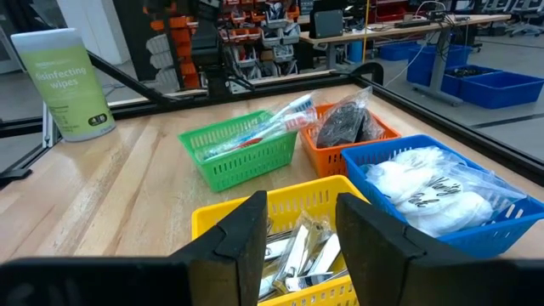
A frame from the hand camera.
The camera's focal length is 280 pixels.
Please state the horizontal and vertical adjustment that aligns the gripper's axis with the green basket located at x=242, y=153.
51 millimetres left and 73 millimetres down.
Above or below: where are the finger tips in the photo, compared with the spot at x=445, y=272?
Above.
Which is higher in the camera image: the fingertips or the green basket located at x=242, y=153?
The green basket located at x=242, y=153.
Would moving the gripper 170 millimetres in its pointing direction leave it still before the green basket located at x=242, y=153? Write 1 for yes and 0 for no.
1
